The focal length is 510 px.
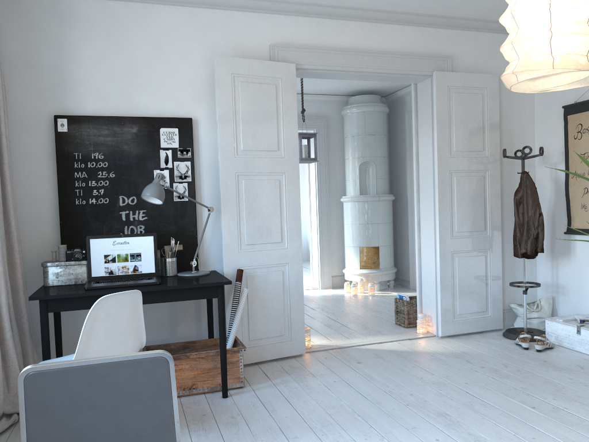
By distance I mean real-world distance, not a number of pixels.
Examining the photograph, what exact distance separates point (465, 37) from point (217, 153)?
2.52m

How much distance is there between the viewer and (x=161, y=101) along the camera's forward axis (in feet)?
12.5

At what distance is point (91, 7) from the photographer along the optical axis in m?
3.64

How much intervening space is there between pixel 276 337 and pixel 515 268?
2440 mm

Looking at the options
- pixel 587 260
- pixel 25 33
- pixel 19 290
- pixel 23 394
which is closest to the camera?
pixel 23 394

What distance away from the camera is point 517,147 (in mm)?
4822

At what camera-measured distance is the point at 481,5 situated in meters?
4.21

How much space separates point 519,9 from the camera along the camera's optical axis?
162 cm

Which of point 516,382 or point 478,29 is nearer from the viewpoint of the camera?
point 516,382

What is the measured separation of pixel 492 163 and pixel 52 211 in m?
3.68

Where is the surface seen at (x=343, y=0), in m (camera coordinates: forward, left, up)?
(4.01, -0.39, 1.81)

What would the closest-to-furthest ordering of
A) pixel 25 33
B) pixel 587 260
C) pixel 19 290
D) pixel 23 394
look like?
pixel 23 394
pixel 19 290
pixel 25 33
pixel 587 260

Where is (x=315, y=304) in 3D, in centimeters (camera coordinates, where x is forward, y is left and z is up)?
(630, -26, -92)

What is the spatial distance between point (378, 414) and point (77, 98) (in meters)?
2.93

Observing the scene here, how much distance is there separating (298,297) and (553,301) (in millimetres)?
2469

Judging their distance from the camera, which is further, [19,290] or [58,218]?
[58,218]

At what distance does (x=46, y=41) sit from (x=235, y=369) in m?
2.62

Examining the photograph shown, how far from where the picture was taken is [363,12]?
420 cm

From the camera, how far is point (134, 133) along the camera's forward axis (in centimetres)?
371

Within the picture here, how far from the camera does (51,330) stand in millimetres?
3628

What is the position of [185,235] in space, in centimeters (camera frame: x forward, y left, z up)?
(384, 82, -4)

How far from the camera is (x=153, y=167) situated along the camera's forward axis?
375 cm
